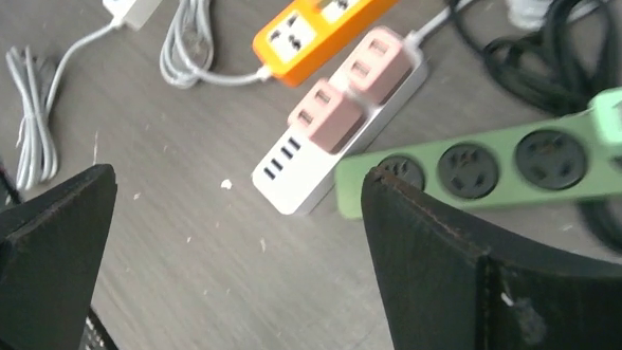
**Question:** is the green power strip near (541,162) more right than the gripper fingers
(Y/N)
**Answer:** Y

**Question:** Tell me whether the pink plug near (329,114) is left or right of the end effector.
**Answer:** right

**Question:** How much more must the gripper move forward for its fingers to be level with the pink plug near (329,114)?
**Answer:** 11.4 cm

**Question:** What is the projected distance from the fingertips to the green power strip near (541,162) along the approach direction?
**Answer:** 6.6 cm

